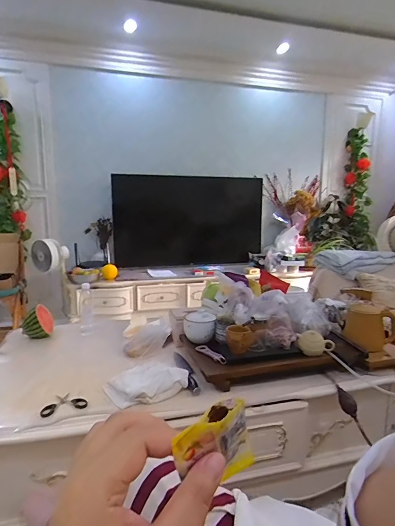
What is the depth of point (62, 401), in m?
0.932
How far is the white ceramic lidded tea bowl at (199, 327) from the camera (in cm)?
124.0
